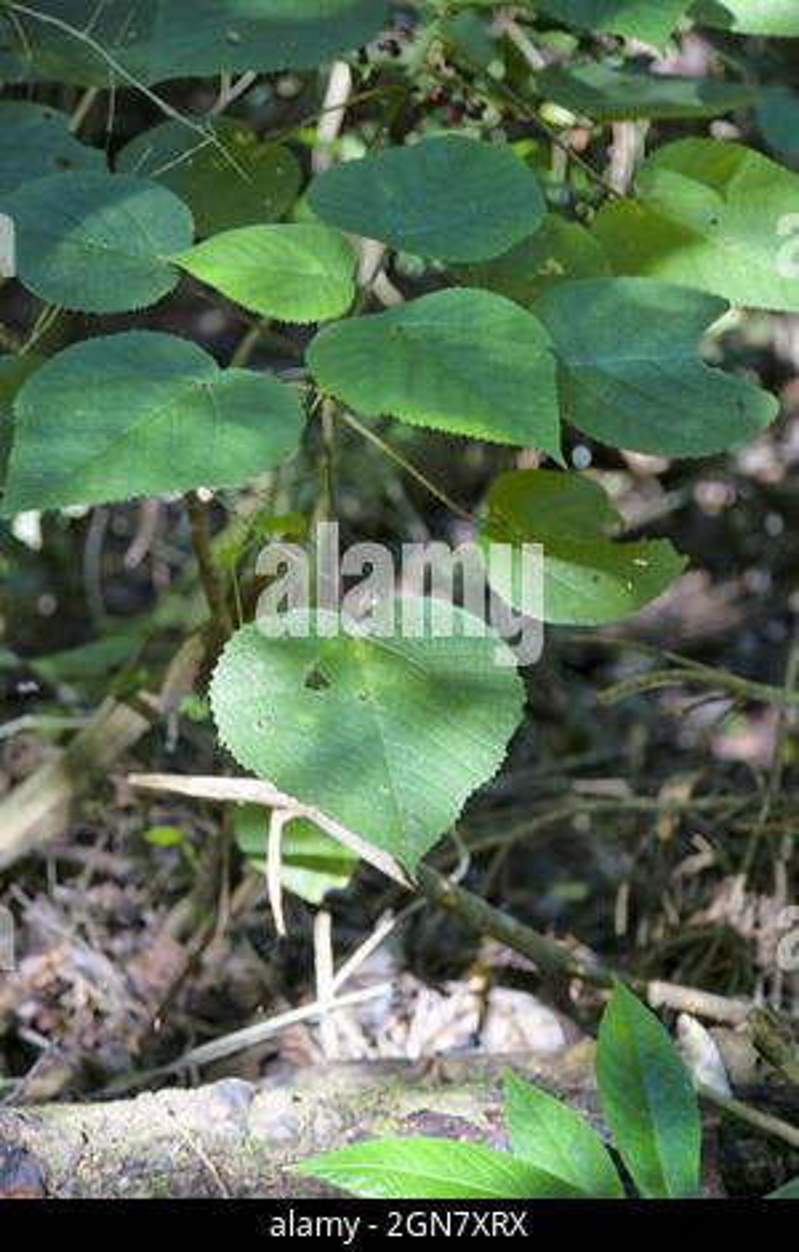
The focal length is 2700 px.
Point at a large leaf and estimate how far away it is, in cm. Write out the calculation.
Pixel: (371, 720)
Edges: (211, 693), (504, 744)
Size in the image = √((504 - 211)² + (744 - 693)²) = 297 px
Real size ≈ 14.2 cm
Depth = focal length · real size / size in the image = 2700 · 14.2 / 297 = 129.1 cm
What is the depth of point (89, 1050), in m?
1.68
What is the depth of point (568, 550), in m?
1.42
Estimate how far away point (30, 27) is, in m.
1.50
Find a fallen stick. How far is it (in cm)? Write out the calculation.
Pixel: (454, 896)
Edges: (129, 779), (736, 1024)
Size in the image = √((736 - 129)² + (1024 - 779)²) = 655 px
Real size ≈ 38.0 cm
Depth = focal length · real size / size in the image = 2700 · 38.0 / 655 = 156.6 cm
